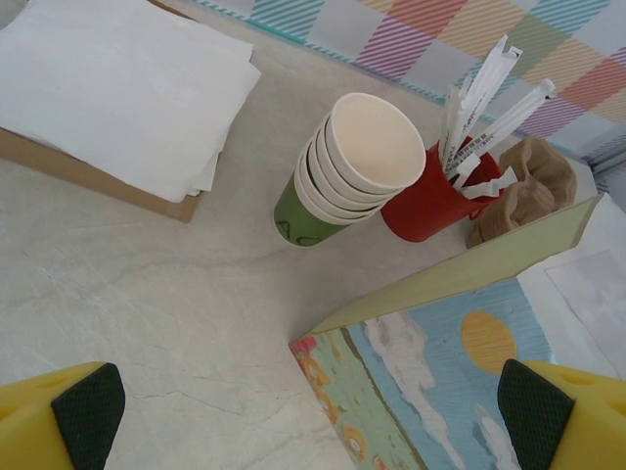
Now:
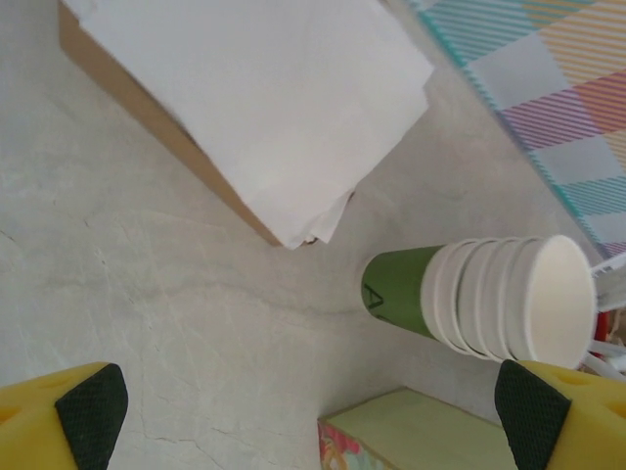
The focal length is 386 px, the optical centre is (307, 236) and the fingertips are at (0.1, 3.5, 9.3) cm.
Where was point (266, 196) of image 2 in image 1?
[143, 173]
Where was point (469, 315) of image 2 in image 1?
[324, 184]
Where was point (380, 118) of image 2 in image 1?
[219, 93]
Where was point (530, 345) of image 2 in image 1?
[364, 177]
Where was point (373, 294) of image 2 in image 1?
[282, 224]
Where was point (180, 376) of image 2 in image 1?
[146, 343]
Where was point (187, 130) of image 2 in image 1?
[63, 150]
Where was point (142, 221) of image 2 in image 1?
[70, 238]
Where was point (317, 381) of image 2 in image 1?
[274, 314]
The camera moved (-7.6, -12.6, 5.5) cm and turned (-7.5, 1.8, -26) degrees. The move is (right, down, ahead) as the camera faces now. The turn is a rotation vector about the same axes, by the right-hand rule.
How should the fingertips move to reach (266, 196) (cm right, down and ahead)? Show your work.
Same point in image 1: (143, 173)
Lens distortion: small
Without the rotation = (143, 173) rotated by (7.5, -1.8, 26) degrees = (180, 47)
Disparity in y = 47 - 196 = -149 px
Pixels from centre = 47 - 236 = -189 px
Depth = (focal length · move down - pixels from centre · move ahead) / disparity = (386 · (-12.6) - (-189) · 5.5) / (-149) = (-4863.6 - (-1039.5)) / (-149) = -3824.1 / (-149) = 25.7 cm
Right of the camera = (x - centre x) · depth / focal length = (266 - 307) · 25.7 / 386 = -2.7 cm
Down from the camera = (y - centre y) · depth / focal length = (196 - 236) · 25.7 / 386 = -2.7 cm
From the fingertips = (right, down, depth) - fingertips = (-2.7, -2.7, 25.7) - (0.1, 3.5, 9.3) = (-2.8, -6.2, 16.4) cm
Would the fingertips close on that exact spot? no
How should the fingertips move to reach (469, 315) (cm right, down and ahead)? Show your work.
Same point in image 1: (324, 184)
Lens distortion: small
Without the rotation = (324, 184) rotated by (7.5, -1.8, 26) degrees = (346, 144)
Disparity in y = 144 - 315 = -171 px
Pixels from centre = 144 - 236 = -92 px
Depth = (focal length · move down - pixels from centre · move ahead) / disparity = (386 · (-12.6) - (-92) · 5.5) / (-171) = (-4863.6 - (-506)) / (-171) = -4357.6 / (-171) = 25.5 cm
Right of the camera ≈ 10.8 cm
Down from the camera ≈ 5.3 cm
From the fingertips = (right, down, depth) - fingertips = (10.8, 5.3, 25.5) - (0.1, 3.5, 9.3) = (10.7, 1.8, 16.2) cm
Would the fingertips close on that exact spot? no
